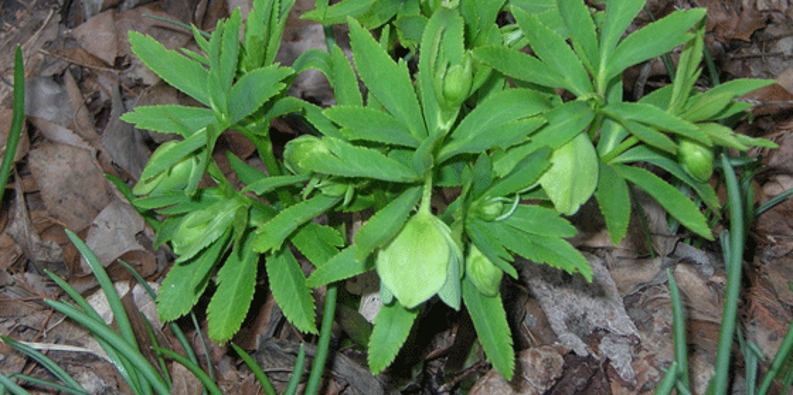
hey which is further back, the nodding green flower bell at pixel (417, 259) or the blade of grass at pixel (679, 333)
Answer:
blade of grass
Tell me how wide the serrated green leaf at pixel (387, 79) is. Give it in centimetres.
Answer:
1.7
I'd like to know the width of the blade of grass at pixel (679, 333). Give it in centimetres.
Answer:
0.5
